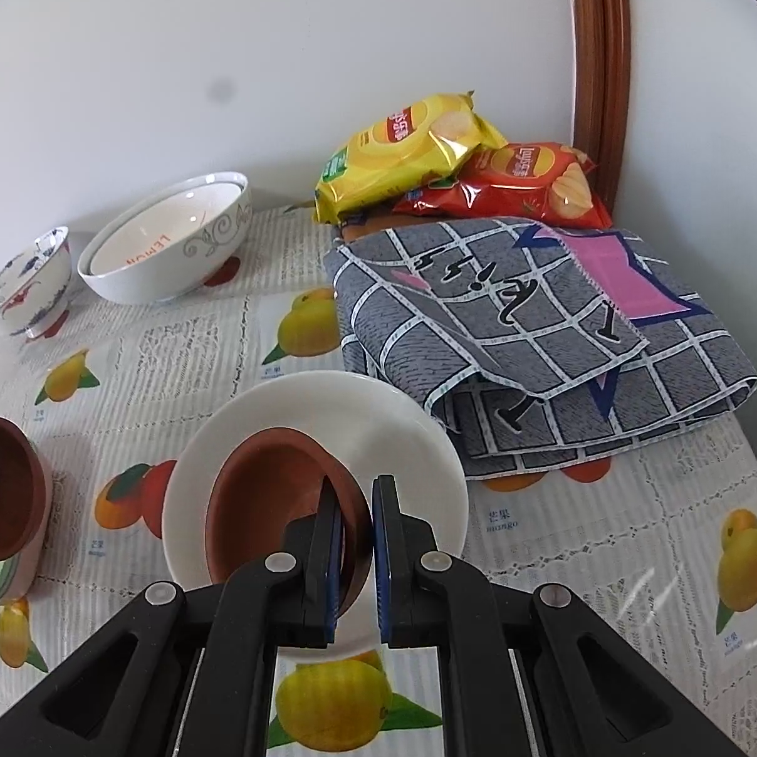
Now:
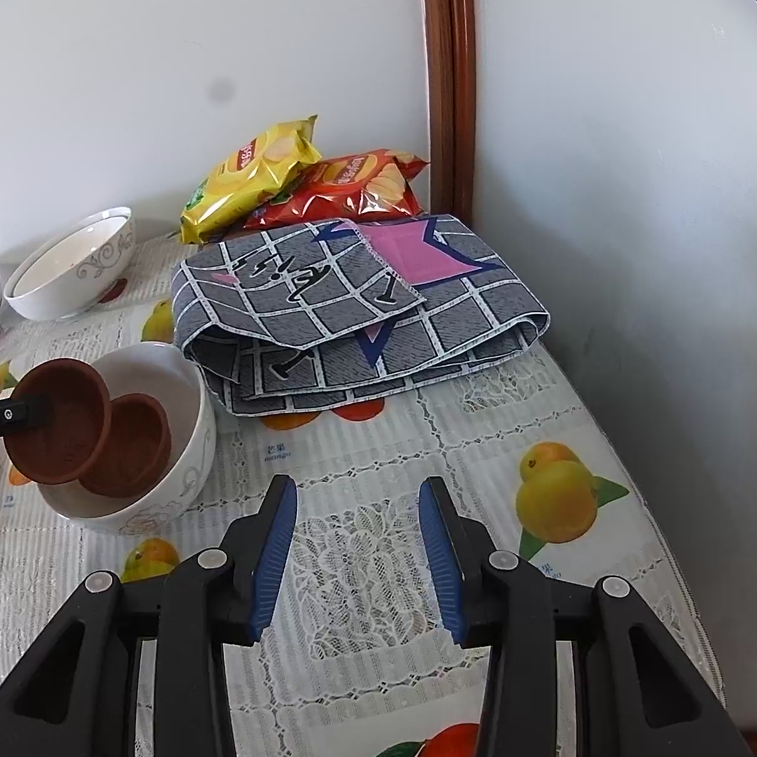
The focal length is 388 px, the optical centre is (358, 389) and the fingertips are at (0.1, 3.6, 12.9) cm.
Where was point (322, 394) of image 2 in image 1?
[555, 452]
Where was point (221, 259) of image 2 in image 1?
[395, 252]
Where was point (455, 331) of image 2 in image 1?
[683, 386]
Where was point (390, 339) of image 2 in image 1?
[618, 387]
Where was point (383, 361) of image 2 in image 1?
[616, 414]
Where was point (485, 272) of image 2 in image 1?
[697, 317]
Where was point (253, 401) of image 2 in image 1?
[482, 460]
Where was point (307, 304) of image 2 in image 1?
[525, 330]
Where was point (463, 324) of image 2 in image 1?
[690, 380]
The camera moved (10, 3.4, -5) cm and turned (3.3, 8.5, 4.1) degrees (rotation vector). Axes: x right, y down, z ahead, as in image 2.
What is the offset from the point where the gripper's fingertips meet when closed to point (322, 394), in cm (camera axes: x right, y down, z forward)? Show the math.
In image 1: (555, 452)
Lens distortion: too large to triangulate
Depth ≈ 24.6 cm
Right of the camera = (x - centre x) × depth / focal length = (322 - 358) × 24.6 / 388 = -2.3 cm
Down from the camera = (y - centre y) × depth / focal length = (394 - 389) × 24.6 / 388 = 0.3 cm
From the fingertips = (right, down, depth) - fingertips = (-2.3, 0.3, 24.6) - (0.1, 3.6, 12.9) = (-2.4, -3.3, 11.7) cm
Is that point where the fingertips would close? no
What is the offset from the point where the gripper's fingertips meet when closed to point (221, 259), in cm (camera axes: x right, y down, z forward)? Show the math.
In image 1: (395, 252)
Lens distortion: too large to triangulate
Depth ≈ 31.0 cm
Right of the camera ≈ -11.9 cm
Down from the camera ≈ -11.4 cm
From the fingertips = (right, down, depth) - fingertips = (-11.9, -11.4, 31.0) - (0.1, 3.6, 12.9) = (-12.0, -15.0, 18.1) cm
Is that point where the fingertips would close? no
